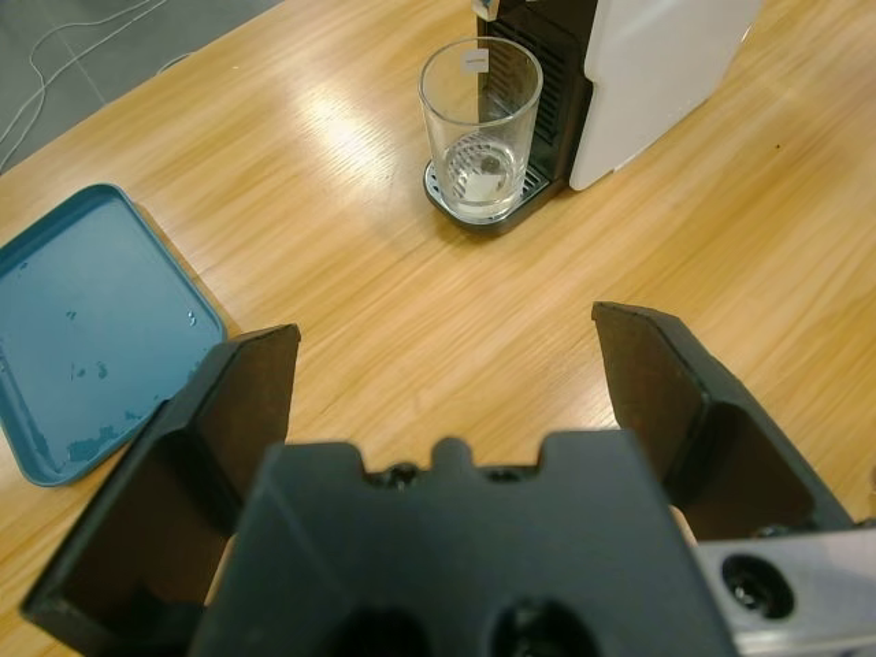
Q: From this photo, how wide is the cup?
A) 4.2cm B) 6.7cm
A: B
Q: How far apart are the cup at 482,81 and the white coffee machine at 627,65 in real space, point to point?
A) 16.9cm B) 8.9cm
A: B
Q: So how far away from us is the cup in this picture?
A) 26.9cm B) 46.5cm
A: A
